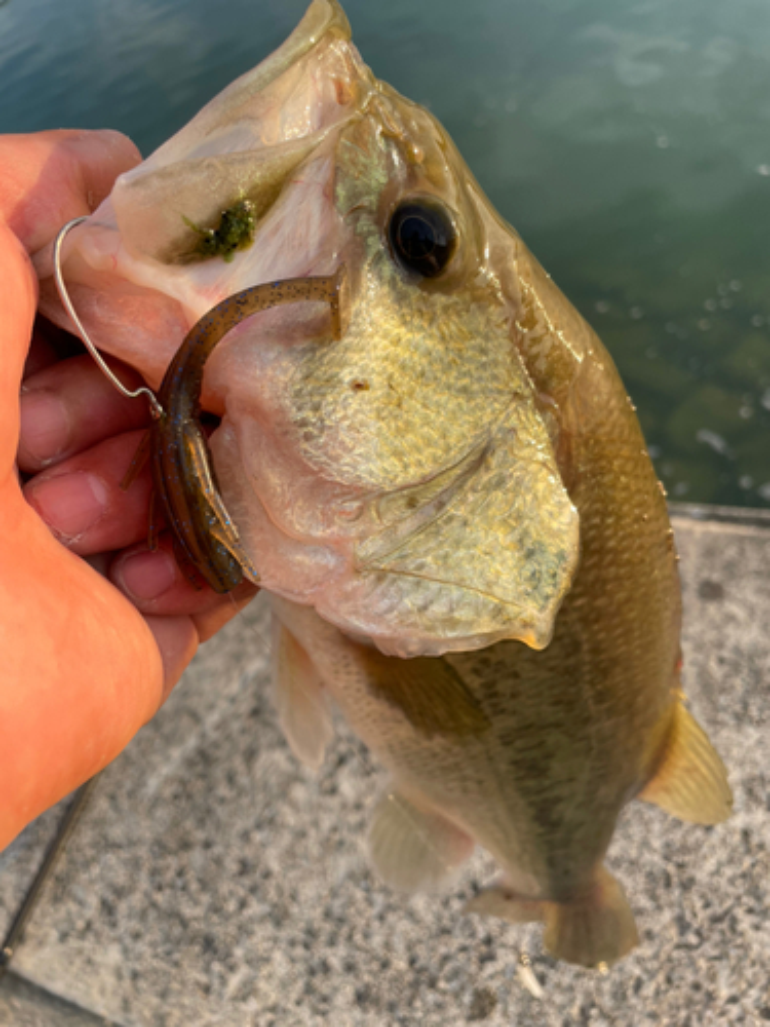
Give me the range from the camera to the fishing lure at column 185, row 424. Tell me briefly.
Depth: 185 millimetres.
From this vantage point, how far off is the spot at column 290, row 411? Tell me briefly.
I'd estimate 190 millimetres.
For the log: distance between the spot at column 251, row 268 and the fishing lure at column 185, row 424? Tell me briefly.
About 33 millimetres apart.
